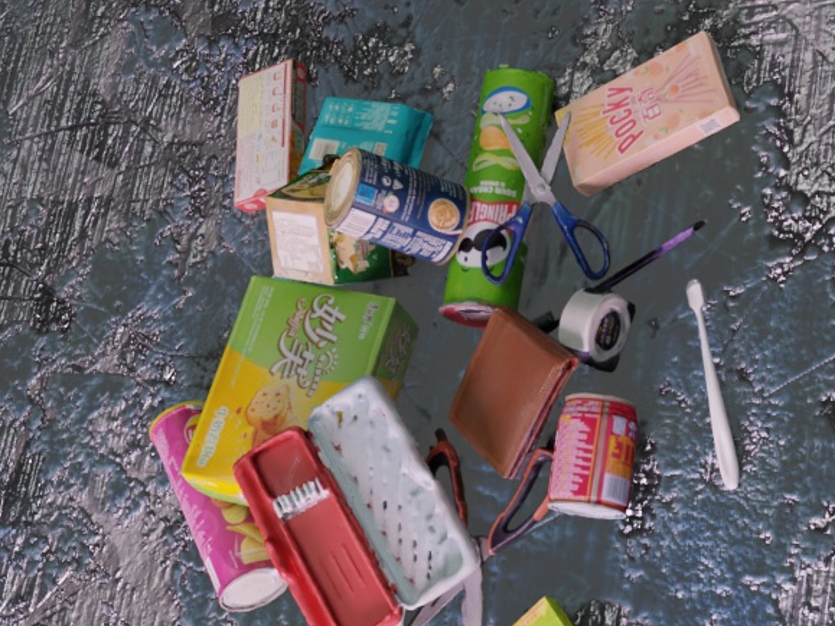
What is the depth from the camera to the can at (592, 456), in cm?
108.3
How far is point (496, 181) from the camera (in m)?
1.166
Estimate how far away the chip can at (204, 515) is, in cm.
128.7
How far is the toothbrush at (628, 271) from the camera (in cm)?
115.1
